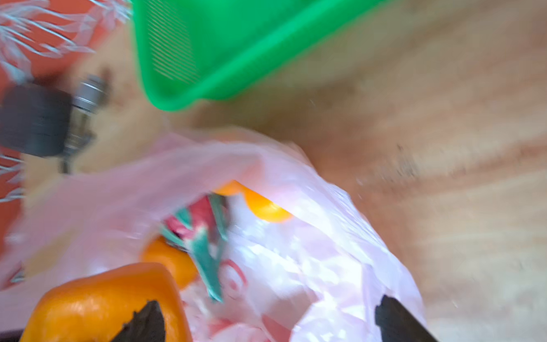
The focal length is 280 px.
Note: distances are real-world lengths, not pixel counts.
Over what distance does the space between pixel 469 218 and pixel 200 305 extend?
0.320 m

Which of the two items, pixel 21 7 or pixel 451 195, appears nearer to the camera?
pixel 451 195

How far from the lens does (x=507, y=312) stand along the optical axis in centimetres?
23.3

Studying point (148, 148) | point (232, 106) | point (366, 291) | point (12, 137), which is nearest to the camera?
point (366, 291)

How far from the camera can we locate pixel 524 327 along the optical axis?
0.227 meters

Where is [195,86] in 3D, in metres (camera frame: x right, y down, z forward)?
(-0.085, -0.087, 0.298)

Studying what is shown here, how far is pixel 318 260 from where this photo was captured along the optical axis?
0.778 ft

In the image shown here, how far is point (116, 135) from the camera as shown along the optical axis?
0.530 m

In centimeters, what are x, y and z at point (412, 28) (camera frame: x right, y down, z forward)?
(14.5, -14.0, 28.1)

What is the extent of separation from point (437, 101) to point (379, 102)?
0.053 m

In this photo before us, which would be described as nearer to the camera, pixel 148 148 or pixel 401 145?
pixel 401 145

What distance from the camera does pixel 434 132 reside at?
0.872ft

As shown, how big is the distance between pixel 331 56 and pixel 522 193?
221 mm

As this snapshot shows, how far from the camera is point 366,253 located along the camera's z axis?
216 millimetres

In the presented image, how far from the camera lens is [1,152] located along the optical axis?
0.735m

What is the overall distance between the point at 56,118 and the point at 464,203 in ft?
2.377

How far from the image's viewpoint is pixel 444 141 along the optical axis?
261 millimetres

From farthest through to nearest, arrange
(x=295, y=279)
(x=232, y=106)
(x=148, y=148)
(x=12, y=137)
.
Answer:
(x=12, y=137) → (x=148, y=148) → (x=232, y=106) → (x=295, y=279)

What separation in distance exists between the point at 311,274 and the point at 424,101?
0.190m

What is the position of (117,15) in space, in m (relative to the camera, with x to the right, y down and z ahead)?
(-0.331, -0.311, 0.572)

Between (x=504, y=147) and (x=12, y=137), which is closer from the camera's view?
(x=504, y=147)

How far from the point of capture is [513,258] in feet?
0.764

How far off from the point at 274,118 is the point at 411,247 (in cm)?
20.6
